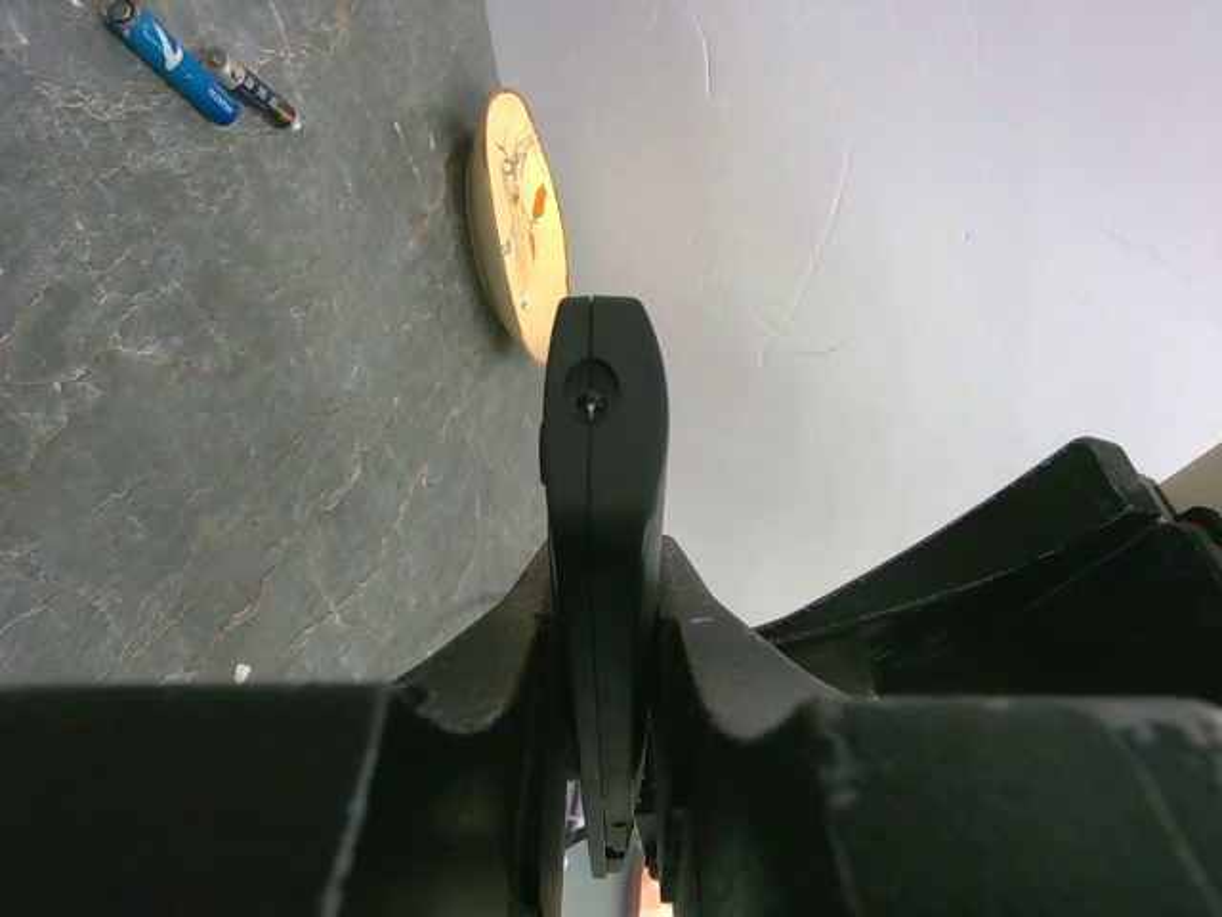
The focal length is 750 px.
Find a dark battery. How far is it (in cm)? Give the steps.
Pixel: (231, 71)
Opposite edges: (205, 52), (298, 128)
Apparent size = √((298 - 205)² + (128 - 52)²) = 120 px
True size ≈ 4.0 cm
Depth = focal length × true size / apparent size = 750 × 4.0 / 120 = 25.0 cm
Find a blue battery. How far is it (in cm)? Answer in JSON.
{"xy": [210, 106], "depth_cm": 23.6}
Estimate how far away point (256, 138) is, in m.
0.269
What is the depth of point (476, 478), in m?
0.451
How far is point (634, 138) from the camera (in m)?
0.631
